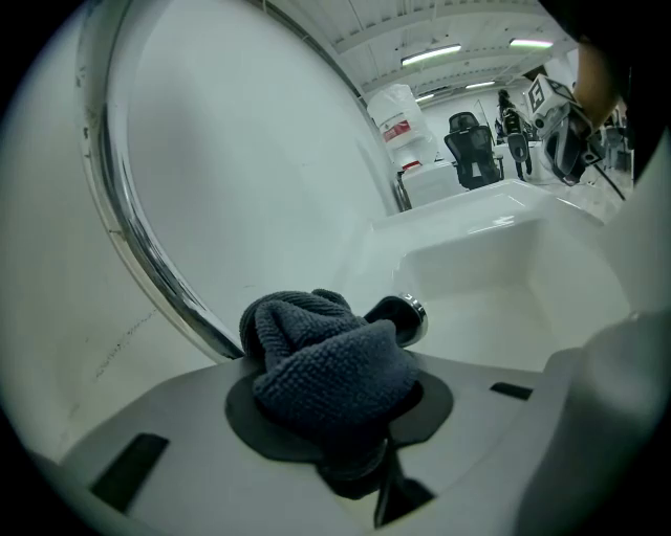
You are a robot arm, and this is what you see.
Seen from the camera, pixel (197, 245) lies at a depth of 122 millimeters.
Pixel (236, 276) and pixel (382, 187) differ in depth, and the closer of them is pixel (236, 276).
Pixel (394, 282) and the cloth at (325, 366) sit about 237 millimeters from each other.
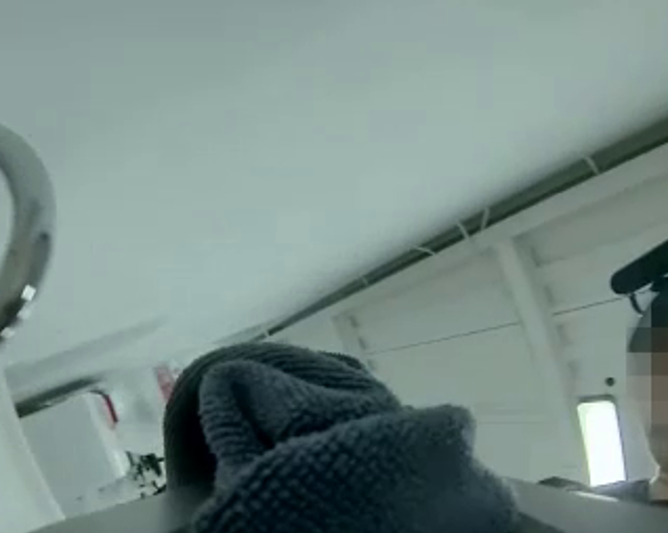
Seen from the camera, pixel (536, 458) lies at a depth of 1758 millimeters.
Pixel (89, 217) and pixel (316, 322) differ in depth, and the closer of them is pixel (89, 217).
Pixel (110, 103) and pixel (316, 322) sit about 3270 millimeters from each other.
